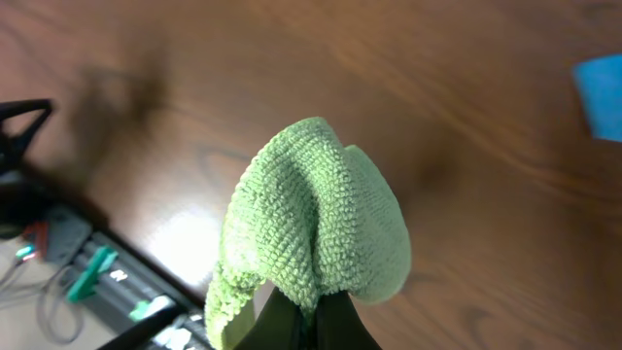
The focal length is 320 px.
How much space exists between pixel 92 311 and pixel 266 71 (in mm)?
414

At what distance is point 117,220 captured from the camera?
1.460 feet

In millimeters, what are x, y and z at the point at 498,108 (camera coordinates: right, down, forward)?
(265, -91, 436)

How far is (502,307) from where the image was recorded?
0.407 m

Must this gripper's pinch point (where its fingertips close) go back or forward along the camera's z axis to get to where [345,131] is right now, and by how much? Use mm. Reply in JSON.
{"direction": "forward", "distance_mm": 349}

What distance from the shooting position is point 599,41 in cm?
44.0

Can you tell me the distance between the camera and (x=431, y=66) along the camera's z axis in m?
0.448

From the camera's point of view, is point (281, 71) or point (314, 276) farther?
point (281, 71)

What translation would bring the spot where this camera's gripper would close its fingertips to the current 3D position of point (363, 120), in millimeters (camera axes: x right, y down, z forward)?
(79, -110, 350)

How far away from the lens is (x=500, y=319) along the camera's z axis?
40.5 cm

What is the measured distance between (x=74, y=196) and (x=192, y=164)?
0.180 meters

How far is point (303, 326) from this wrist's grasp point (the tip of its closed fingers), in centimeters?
2.1

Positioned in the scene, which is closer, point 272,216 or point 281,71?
point 272,216

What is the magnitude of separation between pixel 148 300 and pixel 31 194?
0.714 feet

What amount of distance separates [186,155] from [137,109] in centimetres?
10.4

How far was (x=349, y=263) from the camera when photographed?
3.21 inches

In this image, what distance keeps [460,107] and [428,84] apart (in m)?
0.055

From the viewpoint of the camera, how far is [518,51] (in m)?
0.444

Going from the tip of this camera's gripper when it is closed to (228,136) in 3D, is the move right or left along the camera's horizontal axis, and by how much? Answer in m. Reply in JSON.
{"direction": "left", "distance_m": 0.113}

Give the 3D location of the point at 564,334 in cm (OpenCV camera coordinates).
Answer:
(32.7, 20.6, 39.9)

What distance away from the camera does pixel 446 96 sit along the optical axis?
17.39 inches

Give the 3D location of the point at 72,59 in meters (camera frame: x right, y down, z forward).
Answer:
(-0.361, -0.174, 0.477)

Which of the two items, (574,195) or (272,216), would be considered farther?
(574,195)

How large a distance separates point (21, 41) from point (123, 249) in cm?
36.5

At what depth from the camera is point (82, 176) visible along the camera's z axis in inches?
17.92
